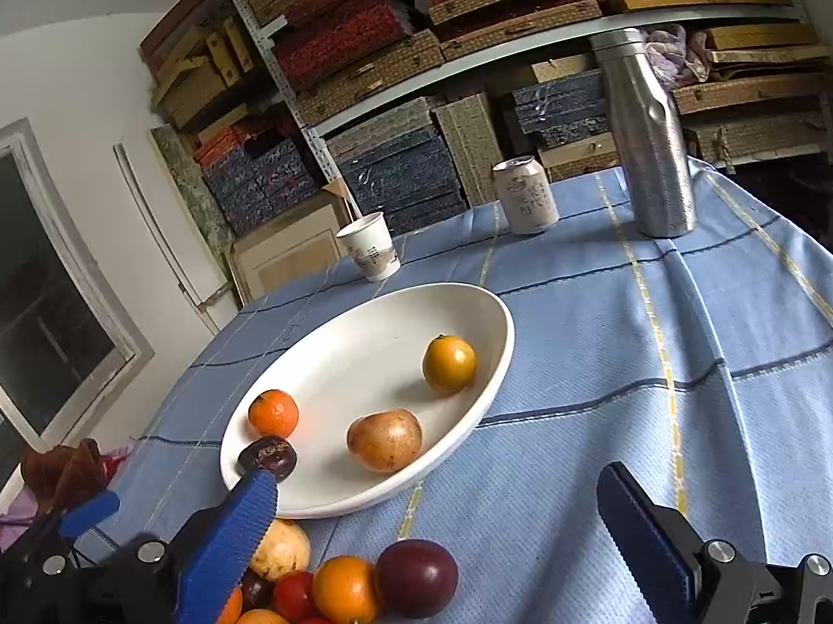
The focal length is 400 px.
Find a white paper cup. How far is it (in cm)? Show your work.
Position in the image: (369, 241)
Endpoints: (353, 258), (391, 238)
Size in pixels = √((391 - 353)² + (258 - 238)²) = 43 px
Physical size ≈ 6.0 cm
Depth = focal length × physical size / size in pixels = 400 × 6.0 / 43 = 55.8 cm
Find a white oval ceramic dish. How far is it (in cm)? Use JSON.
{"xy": [354, 367], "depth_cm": 37.6}
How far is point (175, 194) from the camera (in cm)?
135.0
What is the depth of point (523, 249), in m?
0.452
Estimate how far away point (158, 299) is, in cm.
129.1
